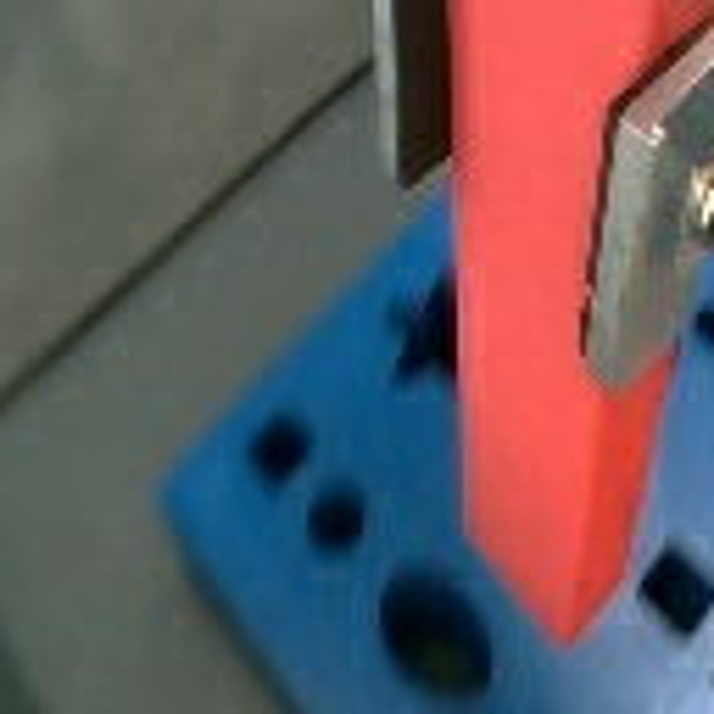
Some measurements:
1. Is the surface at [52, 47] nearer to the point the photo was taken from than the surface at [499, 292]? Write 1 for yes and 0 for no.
0
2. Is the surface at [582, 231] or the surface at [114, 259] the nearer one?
The surface at [582, 231].
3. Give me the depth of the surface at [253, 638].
30.9 centimeters.
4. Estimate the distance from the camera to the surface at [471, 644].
33.4 centimeters.
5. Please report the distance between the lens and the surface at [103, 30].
44.3 centimeters.
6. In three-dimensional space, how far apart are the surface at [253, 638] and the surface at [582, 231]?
19.9 centimeters.
